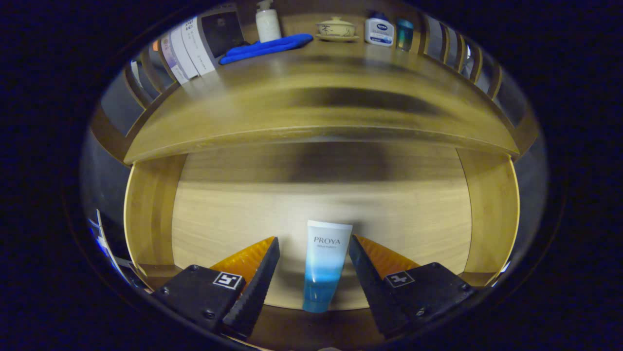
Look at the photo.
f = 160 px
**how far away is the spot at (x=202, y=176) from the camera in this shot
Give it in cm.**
21.2

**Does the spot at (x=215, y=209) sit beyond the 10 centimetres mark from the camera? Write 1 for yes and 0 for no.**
1

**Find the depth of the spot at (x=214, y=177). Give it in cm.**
21.0

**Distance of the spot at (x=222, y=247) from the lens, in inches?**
6.4

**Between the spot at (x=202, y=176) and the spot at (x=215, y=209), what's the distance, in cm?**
7.6

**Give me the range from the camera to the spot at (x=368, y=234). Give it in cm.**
16.5

